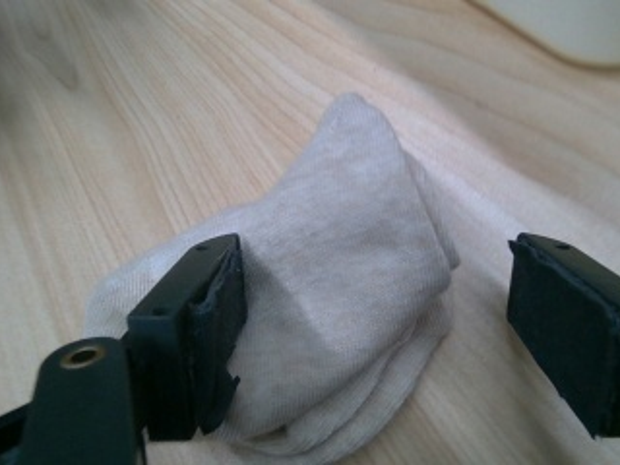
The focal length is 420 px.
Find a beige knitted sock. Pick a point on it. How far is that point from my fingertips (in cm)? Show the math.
Where the fingertips would meet: pixel (373, 256), depth ≈ 11.2 cm
Beige knitted sock: pixel (351, 258), depth ≈ 9.4 cm
Forward = object depth - fingertip depth = 9.4 - 11.2 = -1.8 cm
Right of the fingertips ≈ -0.6 cm
Down from the fingertips ≈ -0.1 cm
Straight-line distance = sqrt(forward^2 + right^2 + down^2) = sqrt((-1.8)^2 + (-0.6)^2 + (-0.1)^2) = 1.9 cm
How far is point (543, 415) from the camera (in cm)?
9.6
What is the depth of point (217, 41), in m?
0.179
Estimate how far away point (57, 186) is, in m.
0.161
